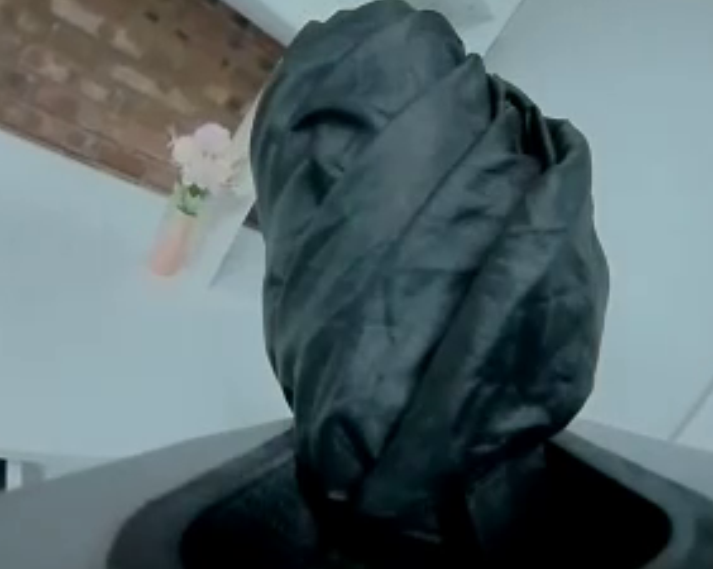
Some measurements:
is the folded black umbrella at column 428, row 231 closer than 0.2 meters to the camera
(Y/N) Y.
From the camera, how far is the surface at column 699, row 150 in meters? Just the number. 0.623
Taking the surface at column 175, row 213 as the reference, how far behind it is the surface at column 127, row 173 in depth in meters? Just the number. 0.136
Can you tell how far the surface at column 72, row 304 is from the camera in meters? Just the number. 0.509
